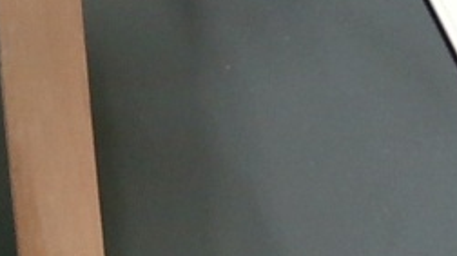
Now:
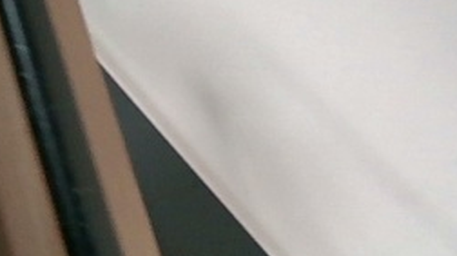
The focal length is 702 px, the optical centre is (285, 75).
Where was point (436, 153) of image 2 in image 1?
out of view
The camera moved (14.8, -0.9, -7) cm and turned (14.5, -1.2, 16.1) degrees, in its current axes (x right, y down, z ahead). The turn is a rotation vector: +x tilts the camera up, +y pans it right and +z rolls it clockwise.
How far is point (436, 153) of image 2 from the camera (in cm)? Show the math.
Same point in image 1: out of view, so can't triangulate
Estimated depth ≈ 39.0 cm
